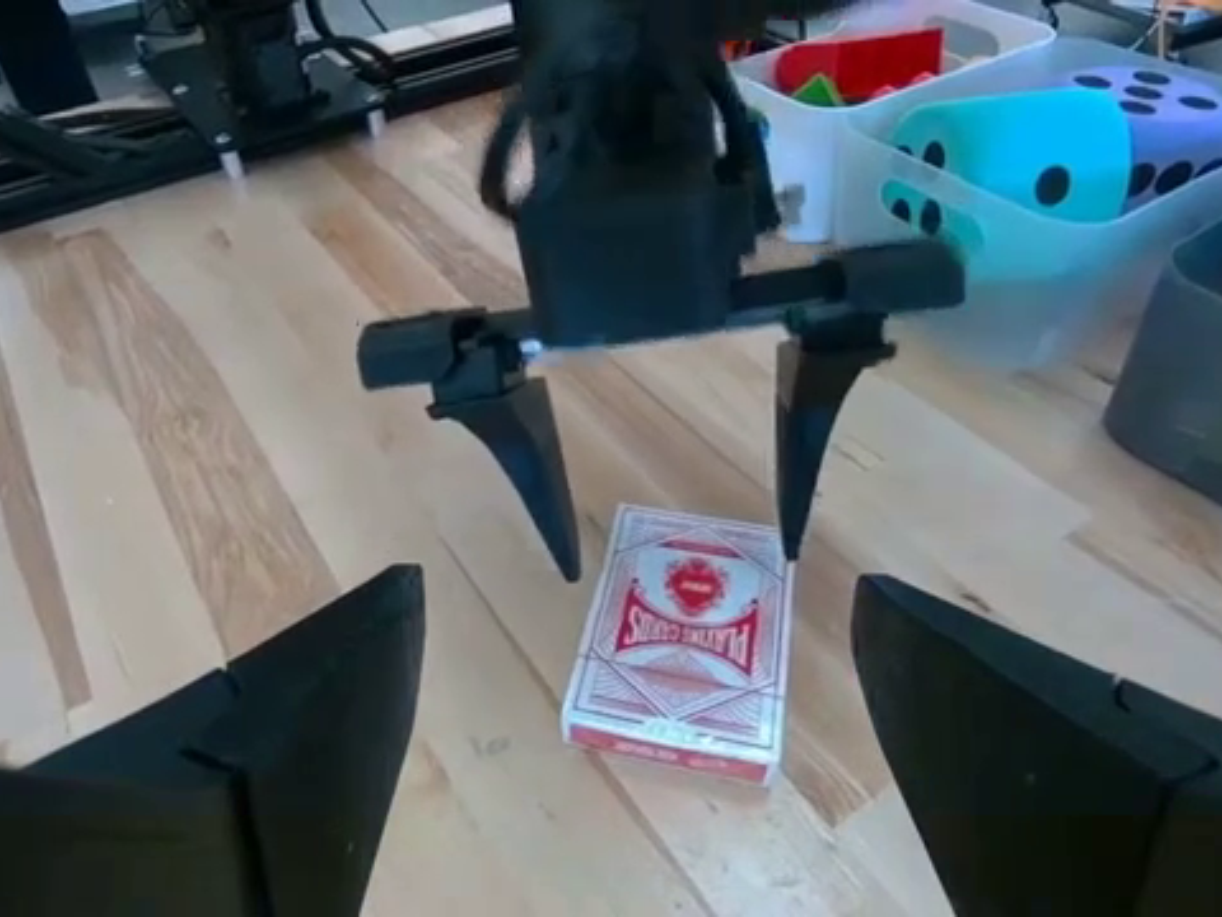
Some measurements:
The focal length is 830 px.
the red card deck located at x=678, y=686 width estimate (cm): 6.5
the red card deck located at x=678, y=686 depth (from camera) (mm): 261
